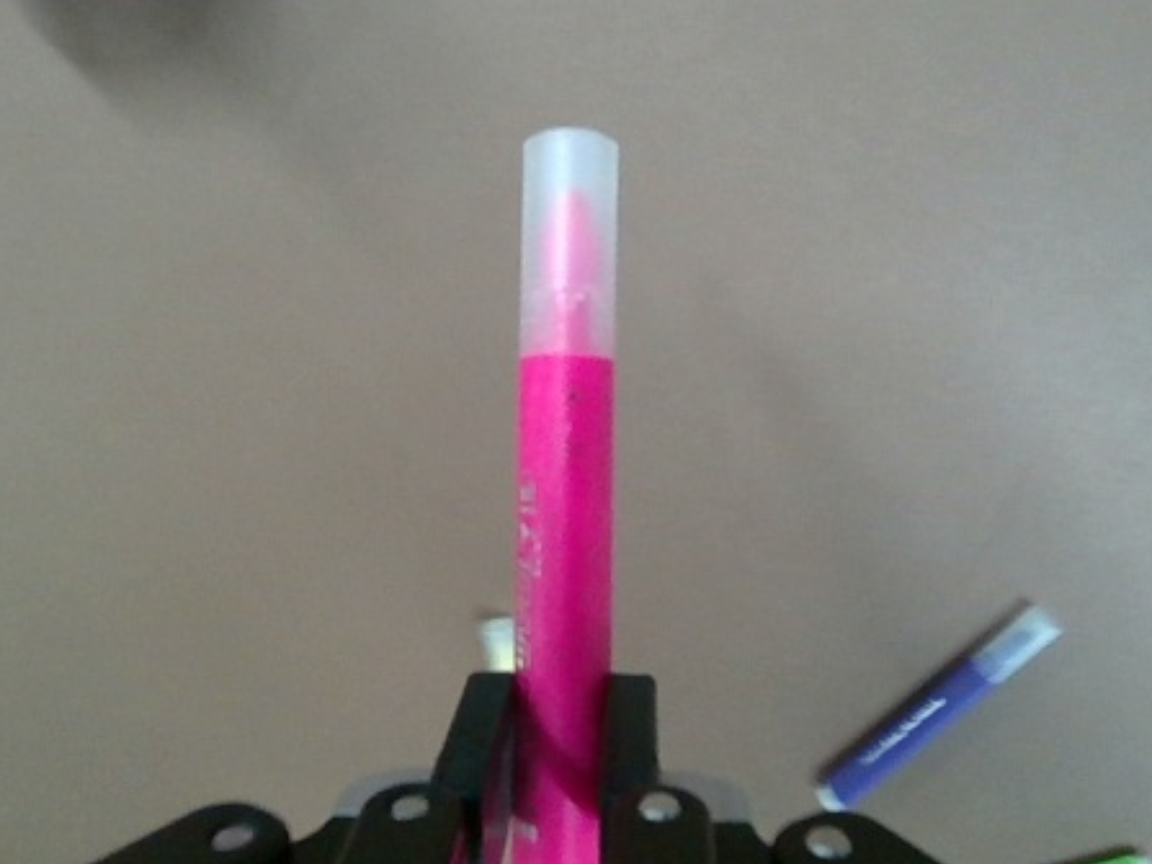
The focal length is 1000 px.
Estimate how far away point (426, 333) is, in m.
0.41
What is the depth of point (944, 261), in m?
0.38
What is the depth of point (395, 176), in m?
0.39
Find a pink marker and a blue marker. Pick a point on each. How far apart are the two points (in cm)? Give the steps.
Pink marker: pixel (570, 166), depth ≈ 16.8 cm
Blue marker: pixel (1029, 633), depth ≈ 41.9 cm
Offset in the image plane ≈ 22.7 cm
Depth offset = 41.9 − 16.8 = 25.1 cm
Total distance = √(offset in the image plane² + depth offset²) = √(22.7² + 25.1²) = 33.8 cm
